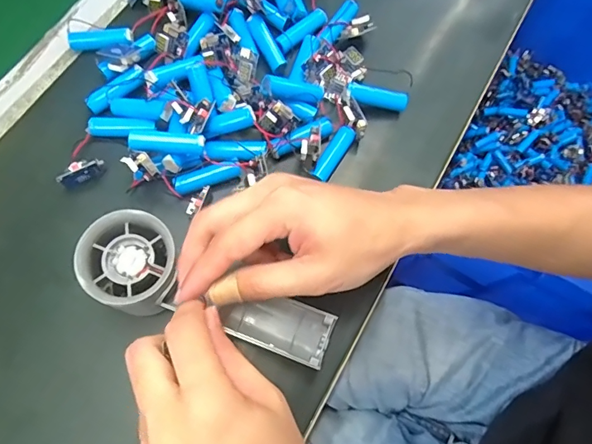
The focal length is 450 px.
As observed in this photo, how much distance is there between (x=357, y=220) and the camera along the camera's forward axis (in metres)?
0.248

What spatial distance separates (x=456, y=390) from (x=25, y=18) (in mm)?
1178

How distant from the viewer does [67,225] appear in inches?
12.54

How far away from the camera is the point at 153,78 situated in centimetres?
33.3

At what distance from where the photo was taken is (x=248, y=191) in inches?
10.00

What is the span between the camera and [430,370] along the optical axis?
0.428 metres

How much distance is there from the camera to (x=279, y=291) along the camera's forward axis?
0.817 feet

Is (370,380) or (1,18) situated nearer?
(370,380)

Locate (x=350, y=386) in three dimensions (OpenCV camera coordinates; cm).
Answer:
(5.4, 16.7, 45.5)

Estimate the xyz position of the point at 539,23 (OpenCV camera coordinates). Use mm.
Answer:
(409, -334, 768)

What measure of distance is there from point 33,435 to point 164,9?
12.81 inches

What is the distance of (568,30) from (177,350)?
33.36 inches

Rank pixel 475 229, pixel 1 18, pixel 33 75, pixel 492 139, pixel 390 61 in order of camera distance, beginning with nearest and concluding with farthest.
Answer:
pixel 475 229 < pixel 33 75 < pixel 390 61 < pixel 492 139 < pixel 1 18

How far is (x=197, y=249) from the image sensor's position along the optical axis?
252 millimetres

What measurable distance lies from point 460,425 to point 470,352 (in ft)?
0.219

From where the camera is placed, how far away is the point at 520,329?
472 millimetres

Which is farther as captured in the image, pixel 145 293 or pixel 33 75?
pixel 33 75

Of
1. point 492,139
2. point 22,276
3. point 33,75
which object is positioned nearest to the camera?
point 22,276

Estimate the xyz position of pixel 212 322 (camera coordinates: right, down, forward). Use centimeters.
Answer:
(-4.5, 5.4, 24.2)

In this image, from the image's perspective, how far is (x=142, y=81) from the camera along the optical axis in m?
0.340

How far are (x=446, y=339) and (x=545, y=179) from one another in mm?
475

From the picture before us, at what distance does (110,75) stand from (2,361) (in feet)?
0.730

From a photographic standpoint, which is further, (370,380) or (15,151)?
(370,380)
